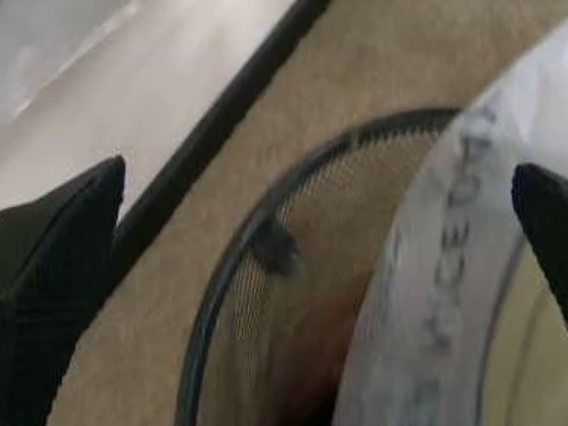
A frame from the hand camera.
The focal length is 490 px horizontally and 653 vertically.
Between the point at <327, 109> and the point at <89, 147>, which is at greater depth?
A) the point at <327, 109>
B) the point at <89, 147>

A

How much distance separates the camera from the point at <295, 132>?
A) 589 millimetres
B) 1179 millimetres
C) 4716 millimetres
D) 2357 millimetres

A

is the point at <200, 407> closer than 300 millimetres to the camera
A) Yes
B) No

A

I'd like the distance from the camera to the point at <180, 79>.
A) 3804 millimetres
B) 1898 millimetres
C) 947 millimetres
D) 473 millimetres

D

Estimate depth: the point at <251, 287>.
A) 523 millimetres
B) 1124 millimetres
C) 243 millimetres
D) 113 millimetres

C

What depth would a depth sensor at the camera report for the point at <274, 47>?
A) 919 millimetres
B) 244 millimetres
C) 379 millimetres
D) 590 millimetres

D

